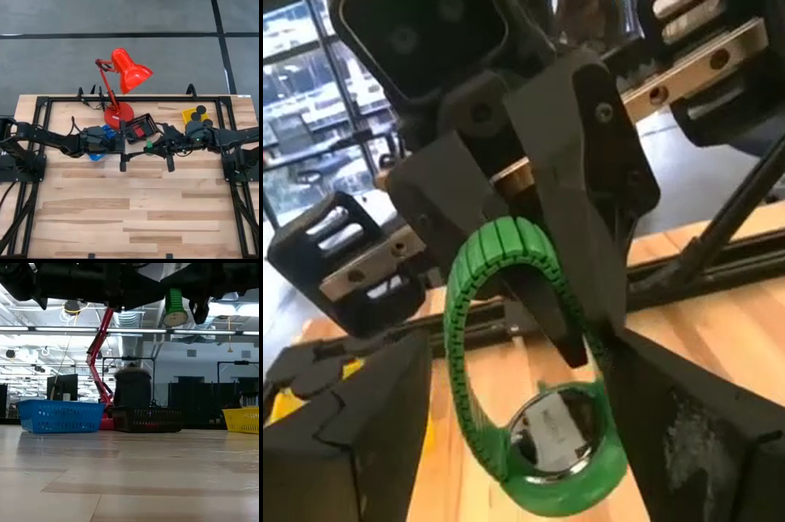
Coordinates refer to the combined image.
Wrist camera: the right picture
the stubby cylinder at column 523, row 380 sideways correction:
0.034 m to the right
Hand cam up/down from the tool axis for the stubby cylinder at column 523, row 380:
down
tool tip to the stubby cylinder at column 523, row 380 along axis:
0.316 m
